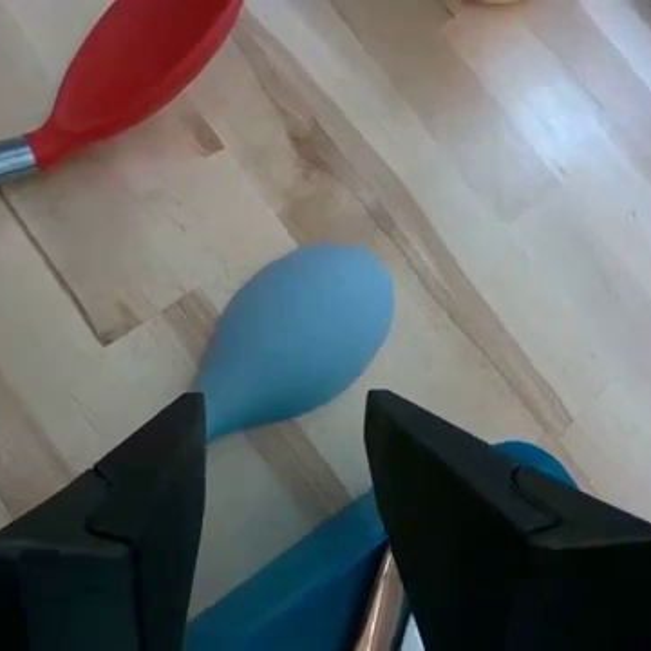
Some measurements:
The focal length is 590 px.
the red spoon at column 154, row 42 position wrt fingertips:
0.042 m to the left, 0.076 m up and 0.138 m forward
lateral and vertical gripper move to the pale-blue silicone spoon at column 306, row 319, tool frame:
0.014 m to the right and 0.021 m down
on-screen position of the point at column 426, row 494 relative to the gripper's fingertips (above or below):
below
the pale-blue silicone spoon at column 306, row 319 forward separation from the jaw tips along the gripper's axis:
0.113 m
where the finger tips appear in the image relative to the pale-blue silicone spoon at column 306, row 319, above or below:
below
